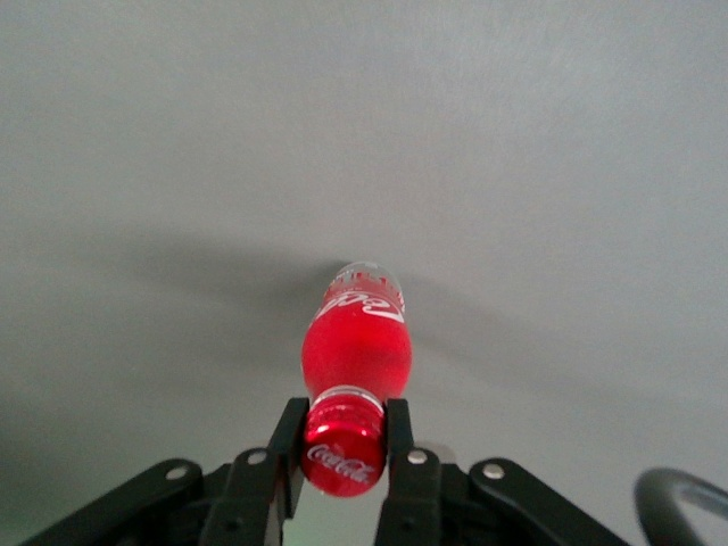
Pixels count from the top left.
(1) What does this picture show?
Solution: A black two-fingered gripper is holding a Coca-Cola bottle by its cap end above a plain grey surface.
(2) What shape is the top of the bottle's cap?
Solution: Round, like a disc
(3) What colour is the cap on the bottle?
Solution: The cap is red.
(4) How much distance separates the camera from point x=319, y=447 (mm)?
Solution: 122 mm
